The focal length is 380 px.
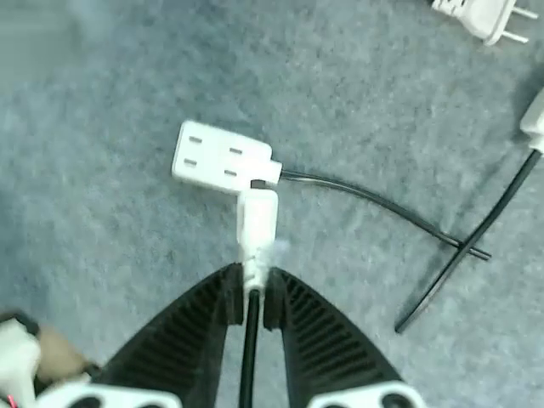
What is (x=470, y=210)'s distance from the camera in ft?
0.719

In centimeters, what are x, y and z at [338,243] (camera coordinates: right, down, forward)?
(3.4, 2.3, 22.5)

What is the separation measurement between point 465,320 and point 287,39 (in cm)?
19.1

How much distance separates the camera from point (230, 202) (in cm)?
22.3

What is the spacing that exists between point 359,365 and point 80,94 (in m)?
0.208

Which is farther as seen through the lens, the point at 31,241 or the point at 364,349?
the point at 31,241

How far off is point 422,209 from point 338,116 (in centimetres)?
7.1

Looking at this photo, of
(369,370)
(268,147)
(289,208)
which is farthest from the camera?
(289,208)

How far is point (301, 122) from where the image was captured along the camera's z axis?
21.4 centimetres

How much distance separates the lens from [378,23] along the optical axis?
206 millimetres

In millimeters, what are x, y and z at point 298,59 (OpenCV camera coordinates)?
(9, -79, 210)

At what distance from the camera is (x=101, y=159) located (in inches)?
8.68

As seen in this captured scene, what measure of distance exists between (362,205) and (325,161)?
3.3 centimetres

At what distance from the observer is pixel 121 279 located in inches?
9.14

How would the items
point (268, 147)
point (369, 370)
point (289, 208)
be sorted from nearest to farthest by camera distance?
point (369, 370)
point (268, 147)
point (289, 208)

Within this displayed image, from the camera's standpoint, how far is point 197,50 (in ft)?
0.689

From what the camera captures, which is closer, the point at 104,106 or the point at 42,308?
the point at 104,106

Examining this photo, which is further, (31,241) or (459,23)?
(31,241)

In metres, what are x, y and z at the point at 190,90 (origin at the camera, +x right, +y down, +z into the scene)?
(-0.050, -0.063, 0.213)

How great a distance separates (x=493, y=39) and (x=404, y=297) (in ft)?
0.484

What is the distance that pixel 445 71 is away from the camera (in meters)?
0.209

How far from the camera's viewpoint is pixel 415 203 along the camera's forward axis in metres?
0.219

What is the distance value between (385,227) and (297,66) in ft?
0.339
